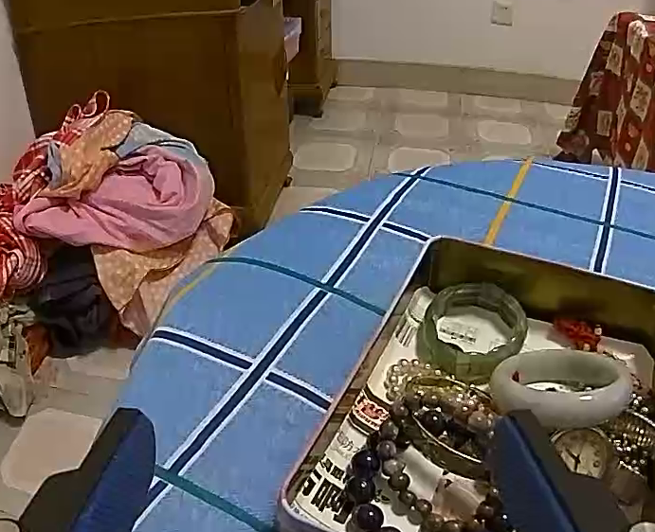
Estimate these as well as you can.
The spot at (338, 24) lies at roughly 2.22 meters from the camera.
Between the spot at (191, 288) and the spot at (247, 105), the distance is 0.97 meters.
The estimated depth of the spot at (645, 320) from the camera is 0.30 meters.
